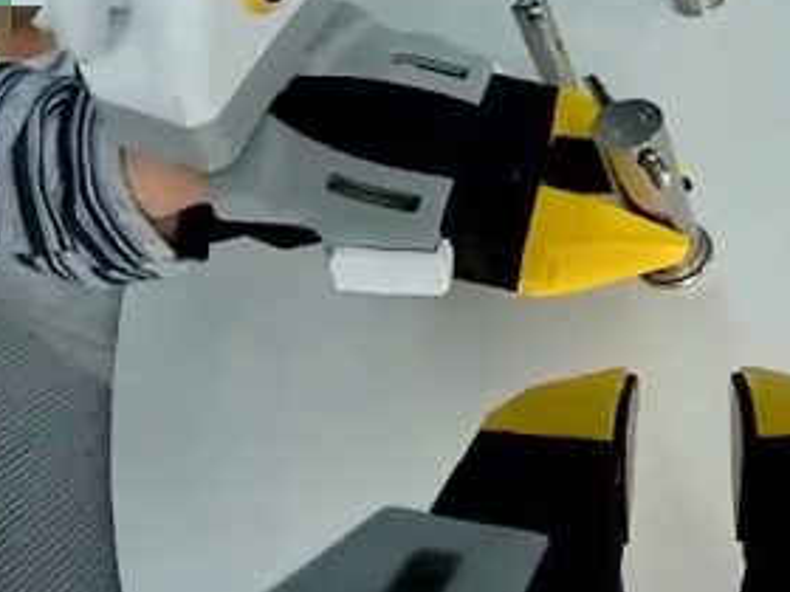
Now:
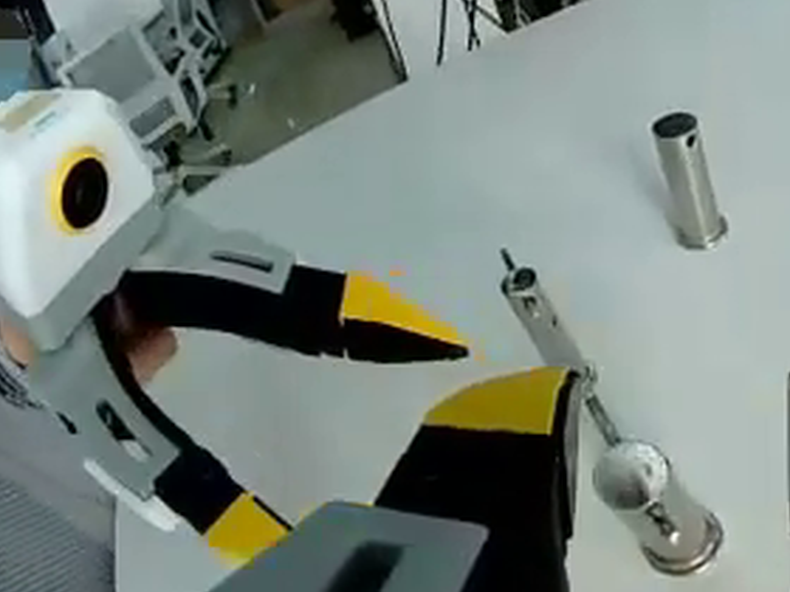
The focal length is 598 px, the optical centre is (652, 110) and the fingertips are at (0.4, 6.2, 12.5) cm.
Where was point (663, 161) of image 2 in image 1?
out of view
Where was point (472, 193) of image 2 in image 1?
out of view
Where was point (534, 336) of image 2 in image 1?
[535, 55]
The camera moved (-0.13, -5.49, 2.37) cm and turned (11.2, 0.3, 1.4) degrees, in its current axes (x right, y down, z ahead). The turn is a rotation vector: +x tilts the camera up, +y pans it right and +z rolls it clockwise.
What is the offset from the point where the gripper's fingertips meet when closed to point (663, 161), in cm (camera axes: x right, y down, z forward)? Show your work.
In image 1: out of view, so can't triangulate
Depth by eye ≈ 25.6 cm
Right of the camera = (x - centre x) · depth / focal length = (663 - 652) · 25.6 / 598 = 0.5 cm
Down from the camera = (y - centre y) · depth / focal length = (161 - 110) · 25.6 / 598 = 2.2 cm
Offset = (right, down, depth) - fingertips = (0.5, 2.2, 25.6) - (0.4, 6.2, 12.5) = (0.1, -4.0, 13.1) cm
Between the fingers? no
